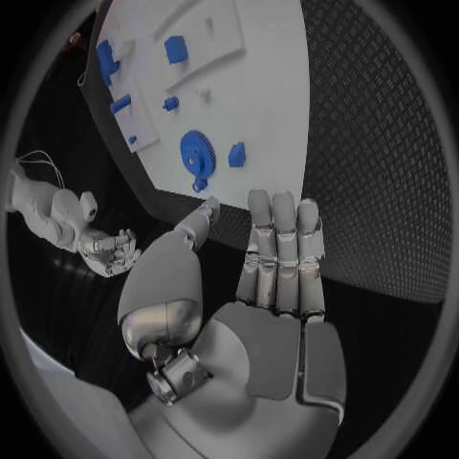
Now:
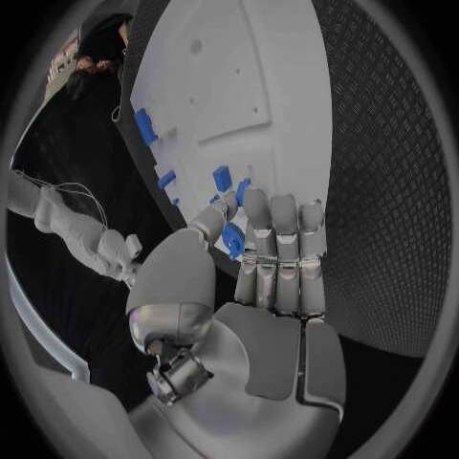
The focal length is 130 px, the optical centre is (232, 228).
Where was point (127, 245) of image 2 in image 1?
[82, 205]
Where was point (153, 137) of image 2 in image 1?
[112, 66]
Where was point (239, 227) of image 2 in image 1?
[202, 133]
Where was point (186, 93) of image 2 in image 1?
out of view
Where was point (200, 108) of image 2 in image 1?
out of view
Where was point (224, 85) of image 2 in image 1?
out of view
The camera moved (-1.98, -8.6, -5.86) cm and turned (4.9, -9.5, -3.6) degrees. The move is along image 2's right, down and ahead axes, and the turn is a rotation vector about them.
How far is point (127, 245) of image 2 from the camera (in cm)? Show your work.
In image 1: (82, 205)
Lens distortion: too large to triangulate
Estimated depth ≈ 29.7 cm
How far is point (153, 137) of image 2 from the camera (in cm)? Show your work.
In image 1: (112, 66)
Lens distortion: too large to triangulate
Estimated depth ≈ 19.9 cm
